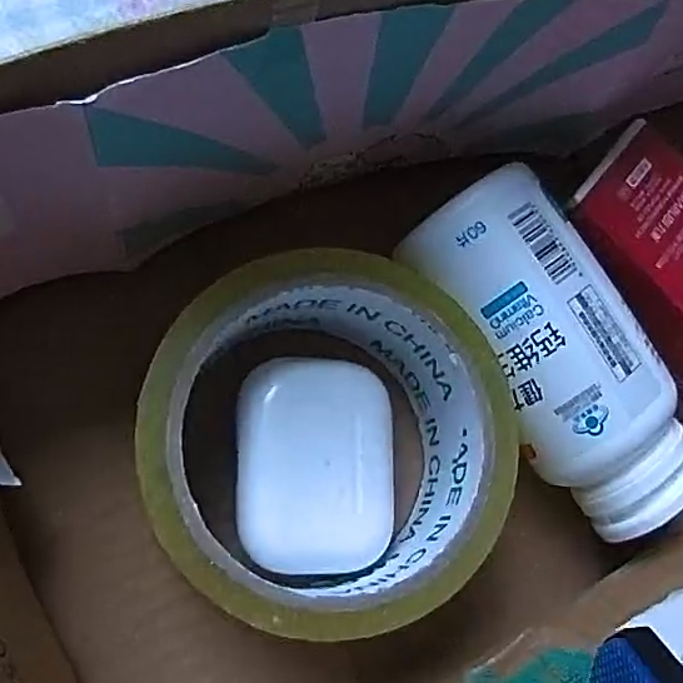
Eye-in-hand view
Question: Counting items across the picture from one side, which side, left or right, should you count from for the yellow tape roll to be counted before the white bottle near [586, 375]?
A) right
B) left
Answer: B)

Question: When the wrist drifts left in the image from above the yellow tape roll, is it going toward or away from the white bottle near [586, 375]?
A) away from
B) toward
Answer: A)

